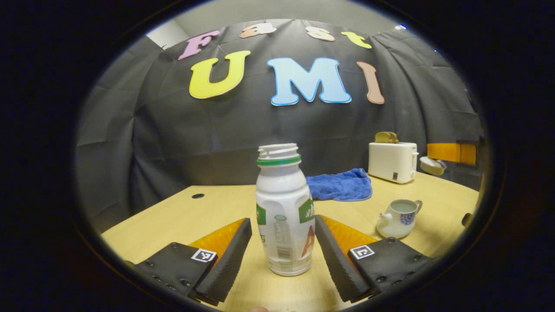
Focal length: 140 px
What depth does the camera see pixel (243, 67) at, in centimeters? Roughly is fine. Leave out the unit. 49
Point to the table, then give the depth in centimeters. Not visible? Then just say "skip". (173, 216), 30 cm
depth of pixel (315, 208)
Answer in centimeters. Roughly is fine. Leave out the unit. 34
